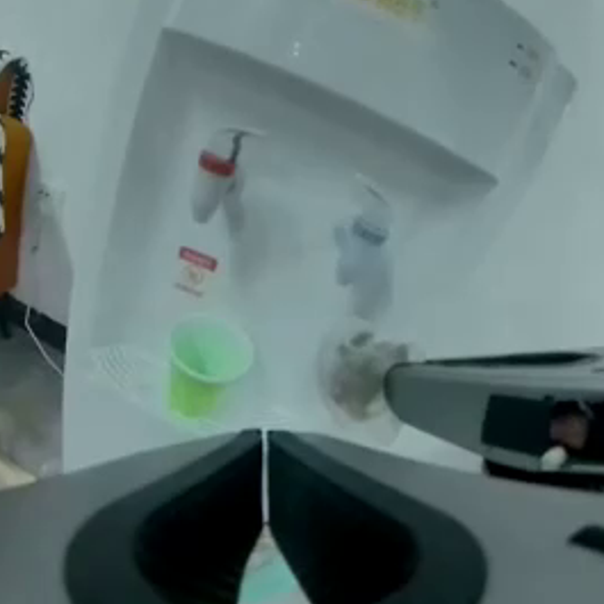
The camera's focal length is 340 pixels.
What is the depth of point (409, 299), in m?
0.279
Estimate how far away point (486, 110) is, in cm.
19.3
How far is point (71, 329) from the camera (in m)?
0.316
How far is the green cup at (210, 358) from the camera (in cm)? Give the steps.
Actual span ≈ 9.4 cm
Edges: (210, 315), (210, 415)
Apparent span = 415 - 315 = 100 px
Distance from the camera = focal length * actual span / apparent span = 340 * 9.4 / 100 = 32.0 cm
